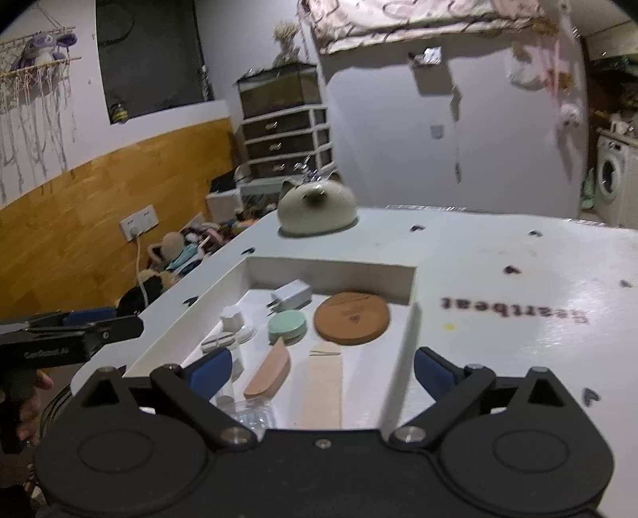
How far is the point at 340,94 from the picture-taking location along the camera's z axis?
3.655 ft

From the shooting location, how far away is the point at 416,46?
86.6 centimetres

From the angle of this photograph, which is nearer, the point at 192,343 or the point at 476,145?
the point at 192,343

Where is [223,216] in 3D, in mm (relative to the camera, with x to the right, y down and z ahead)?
(-475, -279, 1296)

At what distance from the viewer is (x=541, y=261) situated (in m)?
0.41

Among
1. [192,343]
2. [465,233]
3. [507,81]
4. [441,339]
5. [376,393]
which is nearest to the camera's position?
[376,393]

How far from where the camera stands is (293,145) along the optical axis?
110.4cm

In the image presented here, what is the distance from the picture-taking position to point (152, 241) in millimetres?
1063

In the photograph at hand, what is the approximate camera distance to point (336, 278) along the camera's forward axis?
42.1 centimetres

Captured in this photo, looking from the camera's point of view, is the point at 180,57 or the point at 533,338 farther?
the point at 180,57

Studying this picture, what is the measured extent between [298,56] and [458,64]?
0.69 metres

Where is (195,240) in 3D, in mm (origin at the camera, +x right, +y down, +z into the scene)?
(-547, -151, 1153)

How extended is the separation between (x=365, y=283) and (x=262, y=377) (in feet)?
0.62

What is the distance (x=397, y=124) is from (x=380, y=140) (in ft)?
0.35

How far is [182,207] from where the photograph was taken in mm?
1185

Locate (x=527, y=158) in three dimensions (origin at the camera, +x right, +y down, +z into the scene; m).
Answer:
(0.817, -0.479, 0.930)

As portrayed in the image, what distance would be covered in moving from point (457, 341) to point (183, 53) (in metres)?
1.68

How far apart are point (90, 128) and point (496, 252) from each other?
4.206ft

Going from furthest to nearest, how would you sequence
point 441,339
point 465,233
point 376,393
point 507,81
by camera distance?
point 507,81 → point 465,233 → point 441,339 → point 376,393

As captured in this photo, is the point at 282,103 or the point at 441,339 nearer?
the point at 441,339

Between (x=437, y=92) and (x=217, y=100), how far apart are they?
1.09 metres

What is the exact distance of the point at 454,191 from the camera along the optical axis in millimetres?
1147

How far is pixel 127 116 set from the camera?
856 millimetres
